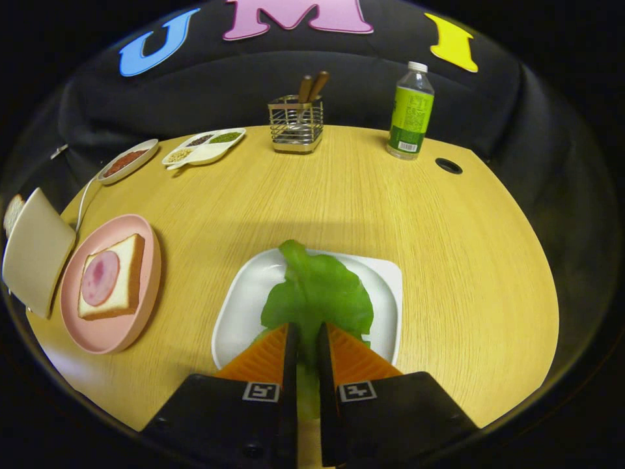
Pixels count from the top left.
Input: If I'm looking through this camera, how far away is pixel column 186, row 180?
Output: 12.2 in
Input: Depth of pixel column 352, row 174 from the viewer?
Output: 12.0 in
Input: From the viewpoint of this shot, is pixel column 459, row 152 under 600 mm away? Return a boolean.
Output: true
